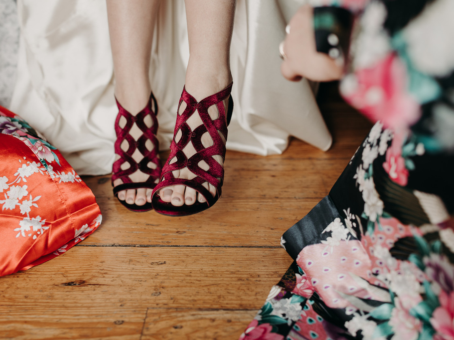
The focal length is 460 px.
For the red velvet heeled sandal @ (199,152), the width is 2.7 in.
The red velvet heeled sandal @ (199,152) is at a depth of 23.0 in.
